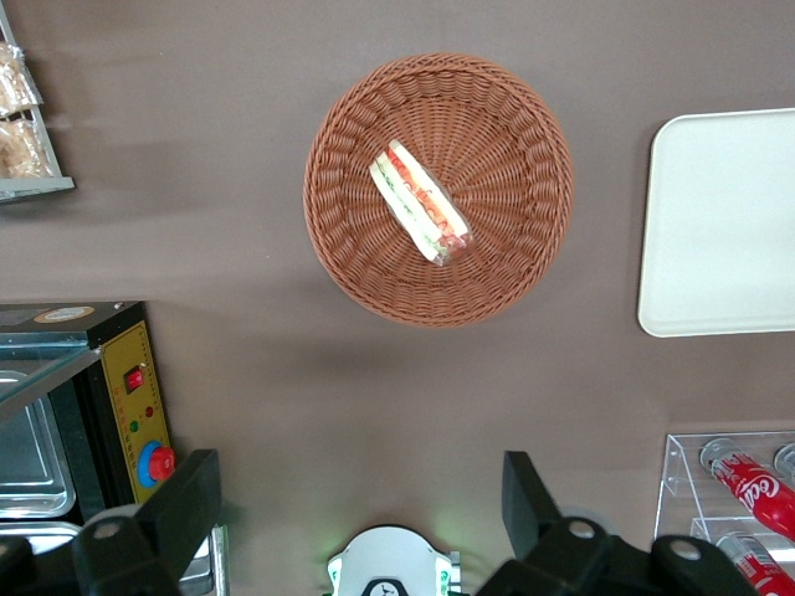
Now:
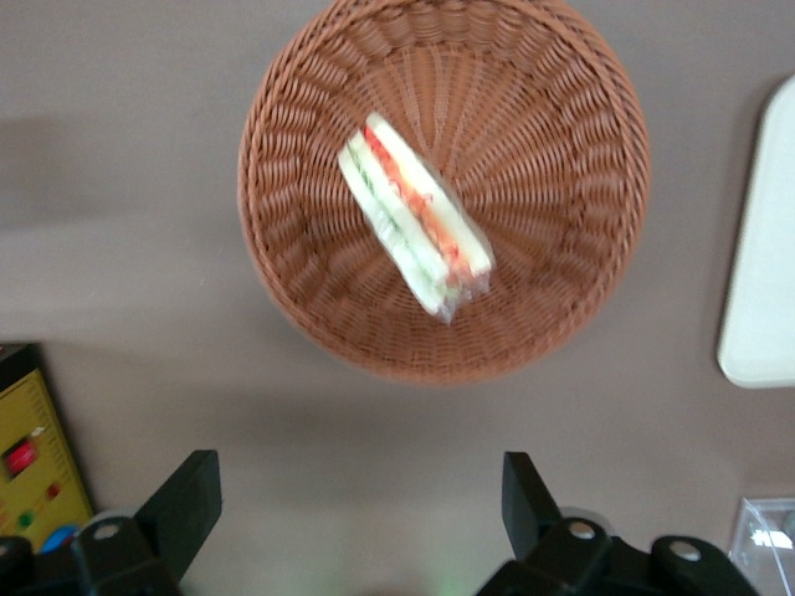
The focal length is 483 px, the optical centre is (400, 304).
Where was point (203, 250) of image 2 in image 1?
[270, 233]
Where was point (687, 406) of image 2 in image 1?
[619, 356]
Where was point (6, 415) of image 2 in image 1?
[127, 347]
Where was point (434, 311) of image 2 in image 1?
[431, 260]
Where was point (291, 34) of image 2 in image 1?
[341, 90]
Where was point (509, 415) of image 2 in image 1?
[488, 362]
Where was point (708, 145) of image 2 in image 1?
[619, 165]
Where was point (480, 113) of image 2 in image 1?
[463, 141]
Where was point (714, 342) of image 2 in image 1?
[635, 306]
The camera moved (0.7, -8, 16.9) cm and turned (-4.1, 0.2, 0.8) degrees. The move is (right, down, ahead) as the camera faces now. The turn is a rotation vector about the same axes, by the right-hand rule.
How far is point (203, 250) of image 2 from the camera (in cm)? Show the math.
Match in image 1: (270, 233)
Lens distortion: small
Corrected for the turn = (270, 233) rotated by (4.1, -0.2, -0.8) degrees = (265, 199)
Parallax in x = 265 - 203 = 62 px
Pixels from centre = 265 - 400 = -135 px
Depth = (focal length · move right - pixels from centre · move ahead) / parallax = (483 · 0.7 - (-135) · 16.9) / 62 = (338.1 - (-2281.5)) / 62 = 2619.6 / 62 = 42.3 cm
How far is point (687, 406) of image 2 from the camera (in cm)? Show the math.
Match in image 1: (619, 356)
Lens distortion: small
Corrected for the turn = (619, 356) rotated by (4.1, -0.2, -0.8) degrees = (616, 318)
Parallax in y = 318 - 406 = -88 px
Pixels from centre = 318 - 304 = 14 px
Depth = (focal length · move down - pixels from centre · move ahead) / parallax = (483 · (-8) - 14 · 16.9) / (-88) = (-3864 - 236.6) / (-88) = -4100.6 / (-88) = 46.6 cm
